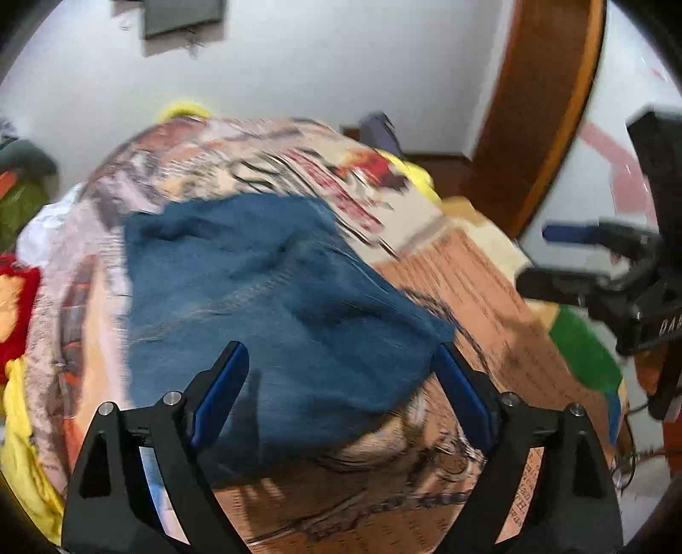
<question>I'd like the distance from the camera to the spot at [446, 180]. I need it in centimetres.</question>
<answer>~174.5 cm.</answer>
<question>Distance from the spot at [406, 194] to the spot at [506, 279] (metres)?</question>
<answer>~0.225 m.</answer>
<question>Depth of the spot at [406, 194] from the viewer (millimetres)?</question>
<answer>~439 mm.</answer>
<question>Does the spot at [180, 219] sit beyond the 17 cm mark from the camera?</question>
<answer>Yes.</answer>
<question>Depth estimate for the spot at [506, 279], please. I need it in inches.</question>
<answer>~12.5 in.</answer>
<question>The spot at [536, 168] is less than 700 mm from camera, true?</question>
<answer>No.</answer>
